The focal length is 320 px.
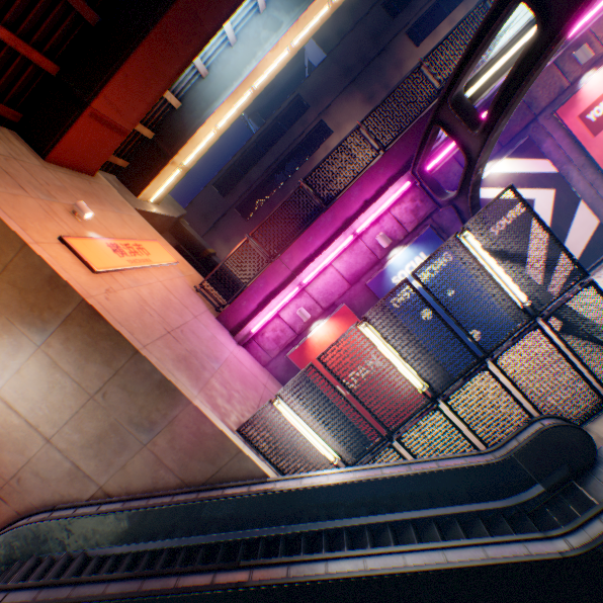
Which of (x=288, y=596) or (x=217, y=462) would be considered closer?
(x=288, y=596)

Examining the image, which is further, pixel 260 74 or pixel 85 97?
pixel 260 74

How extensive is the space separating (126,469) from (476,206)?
33.1 ft

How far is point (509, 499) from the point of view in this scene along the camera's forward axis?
6279 mm

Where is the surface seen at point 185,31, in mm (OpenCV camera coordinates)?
(-3481, -8094, 9653)

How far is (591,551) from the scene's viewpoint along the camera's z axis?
167 inches

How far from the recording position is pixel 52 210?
7.90 meters

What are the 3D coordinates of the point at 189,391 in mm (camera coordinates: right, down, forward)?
(-2407, 1919, 6969)

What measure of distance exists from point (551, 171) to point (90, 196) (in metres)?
14.1

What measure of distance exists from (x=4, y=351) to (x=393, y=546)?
27.0 feet

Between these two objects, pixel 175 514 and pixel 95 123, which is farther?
pixel 95 123

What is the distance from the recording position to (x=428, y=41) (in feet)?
90.2

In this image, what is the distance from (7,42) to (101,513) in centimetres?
1110

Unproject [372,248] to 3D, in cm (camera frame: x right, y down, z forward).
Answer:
(225, -169, 1024)

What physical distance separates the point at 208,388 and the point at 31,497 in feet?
15.1

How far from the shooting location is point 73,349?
6723mm

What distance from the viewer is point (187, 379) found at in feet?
23.6

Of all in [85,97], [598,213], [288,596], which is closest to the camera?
[288,596]

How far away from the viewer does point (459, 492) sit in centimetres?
632

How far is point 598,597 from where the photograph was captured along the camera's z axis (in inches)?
171

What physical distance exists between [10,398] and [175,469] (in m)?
3.85

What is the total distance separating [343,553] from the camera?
4.78 m

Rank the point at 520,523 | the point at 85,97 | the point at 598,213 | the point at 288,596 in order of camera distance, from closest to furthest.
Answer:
the point at 288,596 → the point at 520,523 → the point at 85,97 → the point at 598,213
